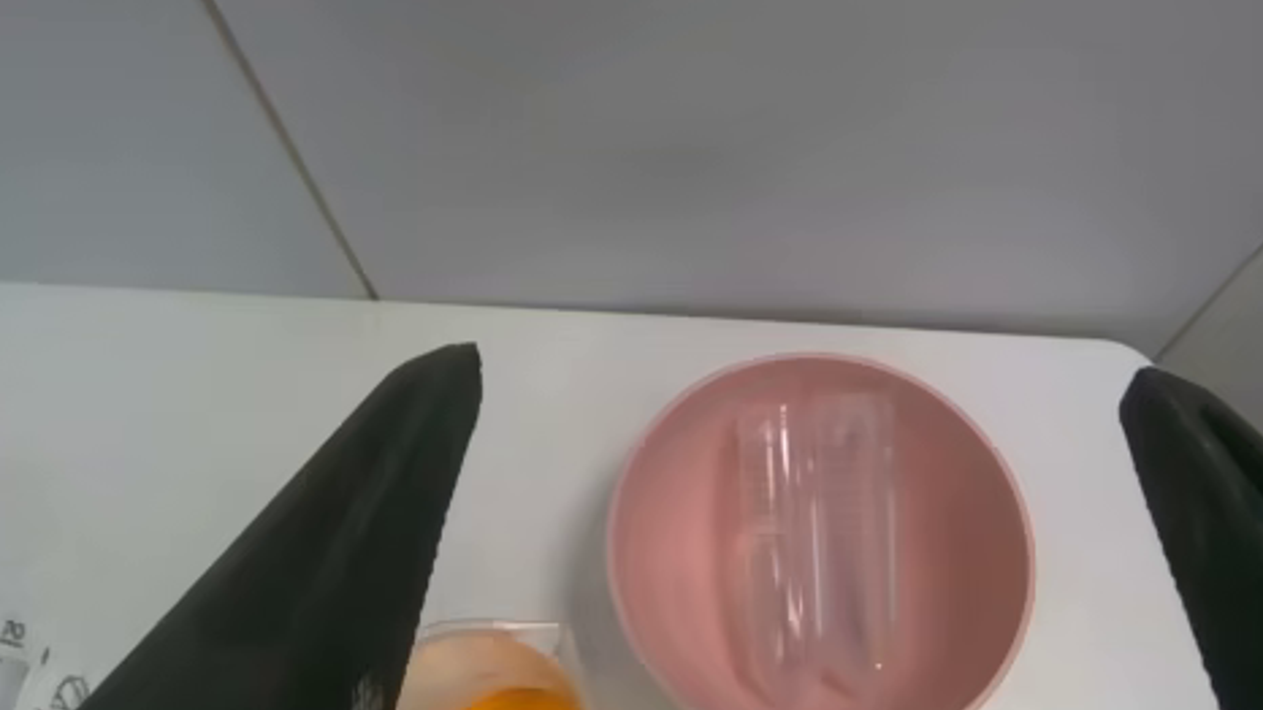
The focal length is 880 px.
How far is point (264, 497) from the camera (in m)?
0.379
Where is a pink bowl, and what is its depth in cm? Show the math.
Pixel: (1004, 602)
Edge pixels: (608, 558), (1031, 558)
Apparent span = 1031 - 608 = 423 px
True span ~ 14.6 cm
Depth = focal length * true span / apparent span = 880 * 14.6 / 423 = 30.4 cm
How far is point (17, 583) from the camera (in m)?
0.359
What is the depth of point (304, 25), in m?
0.282
